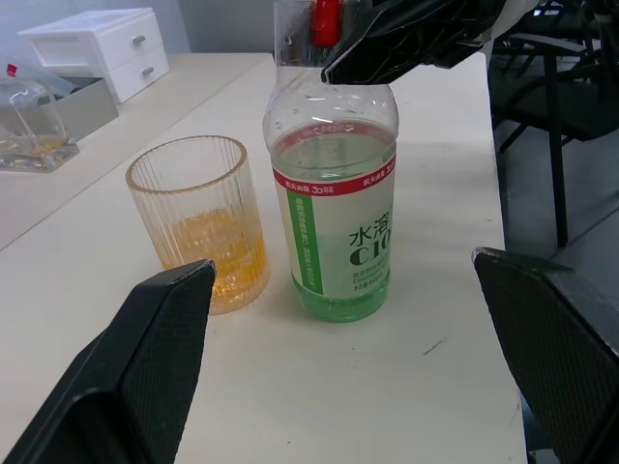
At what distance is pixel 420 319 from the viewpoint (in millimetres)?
226

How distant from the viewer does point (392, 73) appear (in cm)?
15.2

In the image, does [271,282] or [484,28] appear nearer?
[484,28]

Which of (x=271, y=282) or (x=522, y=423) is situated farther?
(x=271, y=282)

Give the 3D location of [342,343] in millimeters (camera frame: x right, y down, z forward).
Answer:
(21, 65, 218)

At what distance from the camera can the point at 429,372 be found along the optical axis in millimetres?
199

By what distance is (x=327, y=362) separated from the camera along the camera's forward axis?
0.209 m

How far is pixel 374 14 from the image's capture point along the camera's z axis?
13.5cm

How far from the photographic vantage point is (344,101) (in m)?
0.154

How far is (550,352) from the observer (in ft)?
0.228

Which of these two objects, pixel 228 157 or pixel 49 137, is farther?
pixel 49 137

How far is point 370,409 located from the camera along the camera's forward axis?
0.187 m

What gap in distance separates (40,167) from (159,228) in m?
0.318

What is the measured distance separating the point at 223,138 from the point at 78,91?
368 mm

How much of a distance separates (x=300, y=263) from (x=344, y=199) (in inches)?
2.08

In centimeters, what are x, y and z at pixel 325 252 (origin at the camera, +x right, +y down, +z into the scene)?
(1.0, 1.1, 19.6)

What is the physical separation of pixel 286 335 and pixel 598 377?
18.2cm
